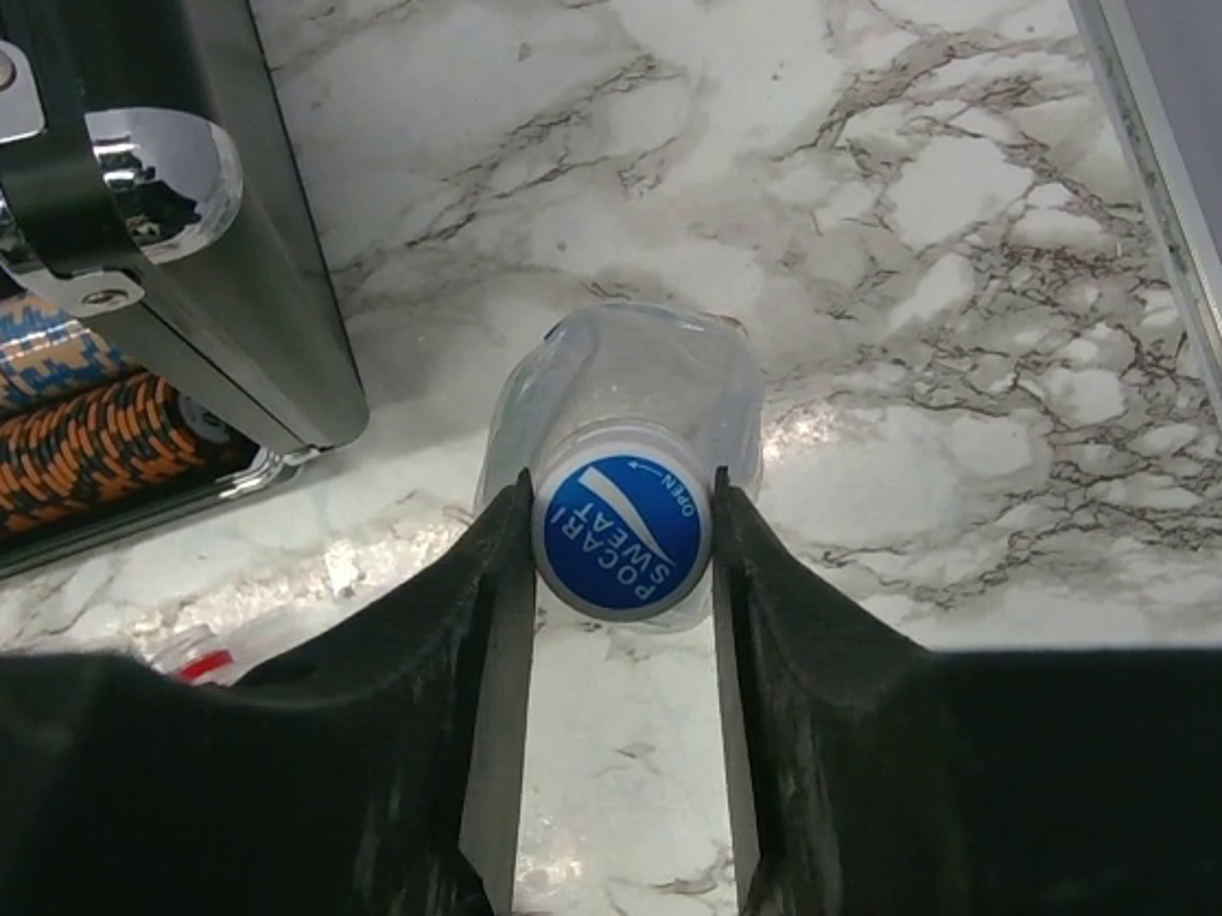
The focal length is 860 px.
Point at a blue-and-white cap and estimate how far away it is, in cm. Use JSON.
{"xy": [621, 517], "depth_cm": 13.2}
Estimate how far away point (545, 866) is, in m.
0.315
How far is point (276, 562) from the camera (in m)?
0.331
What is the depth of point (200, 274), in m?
0.128
